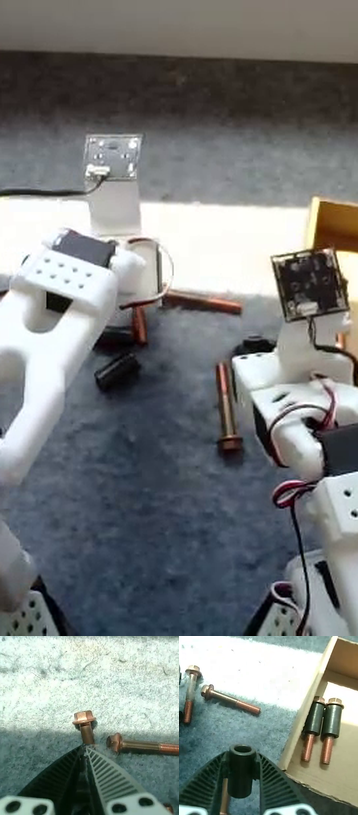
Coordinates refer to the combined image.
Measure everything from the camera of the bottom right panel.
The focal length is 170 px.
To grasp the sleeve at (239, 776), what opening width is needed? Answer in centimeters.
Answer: Around 1.9 centimeters
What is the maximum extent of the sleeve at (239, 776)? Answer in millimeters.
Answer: Around 37 millimeters
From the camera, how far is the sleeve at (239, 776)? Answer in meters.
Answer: Around 0.113 meters
